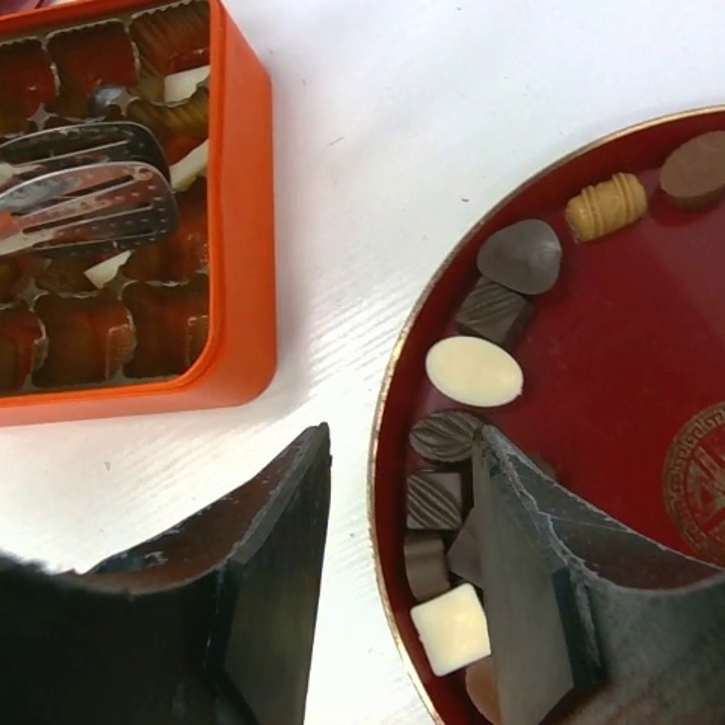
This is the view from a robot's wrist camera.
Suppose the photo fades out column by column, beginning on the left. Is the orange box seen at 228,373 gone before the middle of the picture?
Yes
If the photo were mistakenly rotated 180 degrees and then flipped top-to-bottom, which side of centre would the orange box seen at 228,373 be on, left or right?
Right
